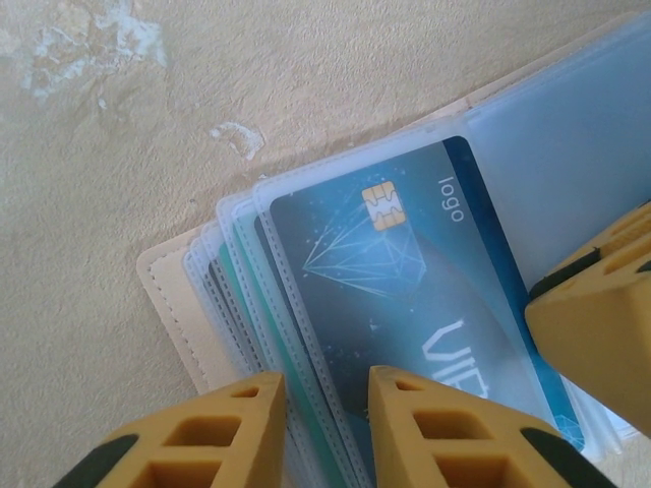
How far would my fingertips travel in a straight line to get to the card holder seen at [171, 305]? Round it. 5 cm.
